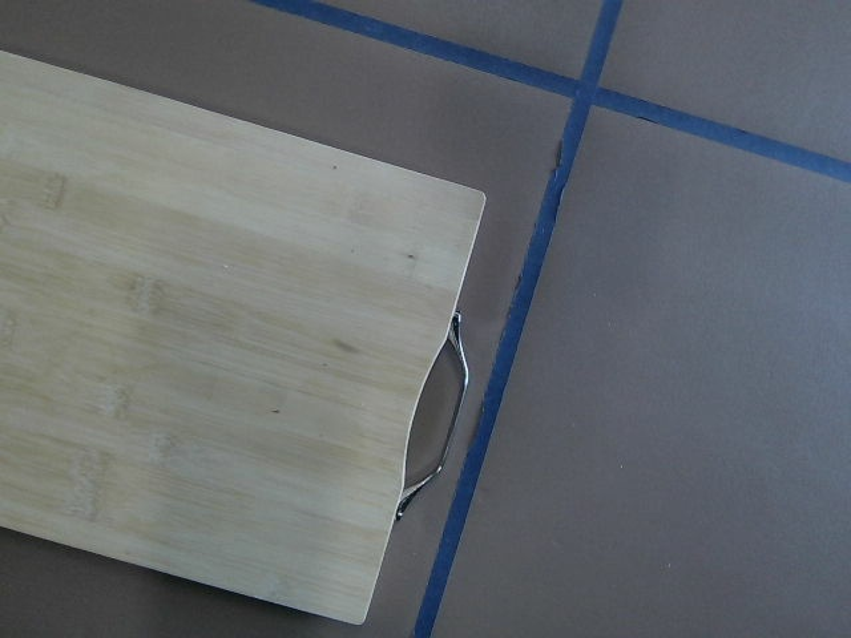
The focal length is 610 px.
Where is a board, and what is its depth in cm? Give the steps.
Pixel: (229, 291)
Edges: (119, 558), (244, 122)
Size in the image = sqrt((244 - 119)**2 + (558 - 122)**2) = 454 px
Physical size ~ 24.1 cm
Depth = focal length * physical size / size in the image = 610 * 24.1 / 454 = 32.4 cm
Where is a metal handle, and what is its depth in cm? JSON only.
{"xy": [454, 338], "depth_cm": 33.6}
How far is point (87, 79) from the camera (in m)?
0.33
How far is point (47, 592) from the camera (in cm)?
33.5
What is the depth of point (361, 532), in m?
0.33
